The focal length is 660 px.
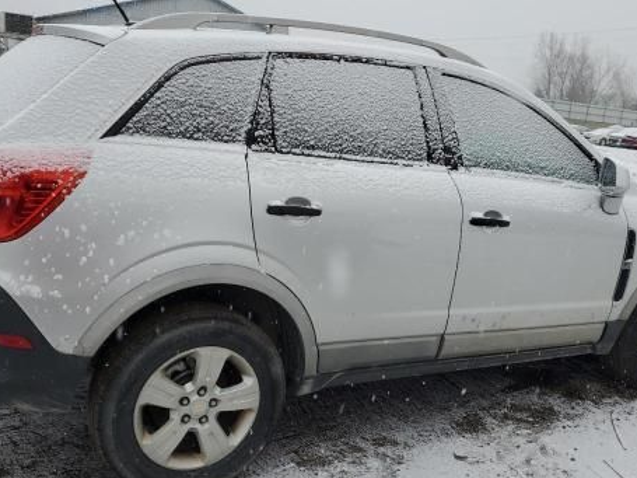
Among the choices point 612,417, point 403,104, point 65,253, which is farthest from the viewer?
point 612,417

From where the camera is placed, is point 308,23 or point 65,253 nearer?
point 65,253

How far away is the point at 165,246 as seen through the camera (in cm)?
229

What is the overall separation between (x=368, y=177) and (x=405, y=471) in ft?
4.16

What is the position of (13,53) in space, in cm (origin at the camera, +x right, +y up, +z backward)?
(-135, 82, -297)

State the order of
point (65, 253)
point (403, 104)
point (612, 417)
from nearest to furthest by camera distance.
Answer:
point (65, 253)
point (403, 104)
point (612, 417)

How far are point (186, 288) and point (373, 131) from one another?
106cm

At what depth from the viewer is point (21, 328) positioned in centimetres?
219

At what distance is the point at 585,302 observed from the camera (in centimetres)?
341

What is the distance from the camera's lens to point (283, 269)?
2508 millimetres

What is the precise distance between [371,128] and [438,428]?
1.51 meters

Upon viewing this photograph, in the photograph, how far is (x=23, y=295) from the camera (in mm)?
2163

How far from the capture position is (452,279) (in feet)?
9.58

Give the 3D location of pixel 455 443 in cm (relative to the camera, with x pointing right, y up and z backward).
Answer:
(65, -97, -307)

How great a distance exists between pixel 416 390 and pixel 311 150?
1682 mm

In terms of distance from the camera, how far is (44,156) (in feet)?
7.22

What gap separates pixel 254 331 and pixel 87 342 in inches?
23.9

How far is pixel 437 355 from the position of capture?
3.03 metres

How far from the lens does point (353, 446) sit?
298cm

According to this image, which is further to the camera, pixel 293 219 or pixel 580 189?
pixel 580 189

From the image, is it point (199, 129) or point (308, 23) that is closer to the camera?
point (199, 129)

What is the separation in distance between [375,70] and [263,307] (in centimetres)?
116

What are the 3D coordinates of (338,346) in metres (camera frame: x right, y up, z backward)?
(0.08, -0.45, -2.74)
